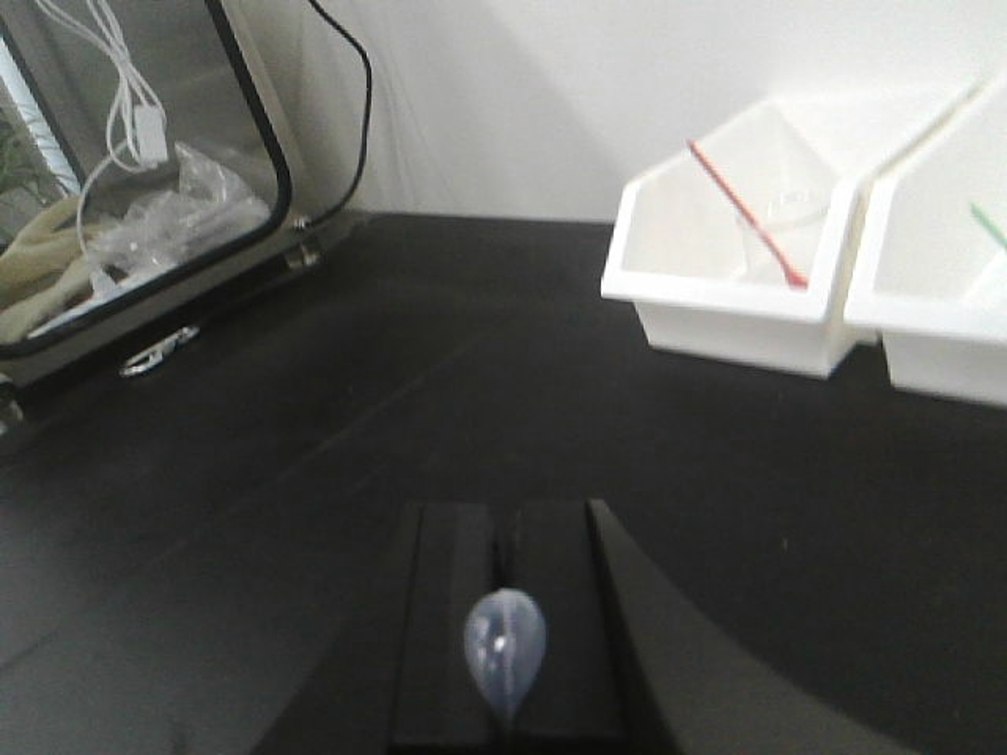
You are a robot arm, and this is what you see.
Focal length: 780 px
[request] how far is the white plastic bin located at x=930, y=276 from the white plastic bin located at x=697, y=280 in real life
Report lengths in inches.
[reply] Estimated: 4.9 inches.
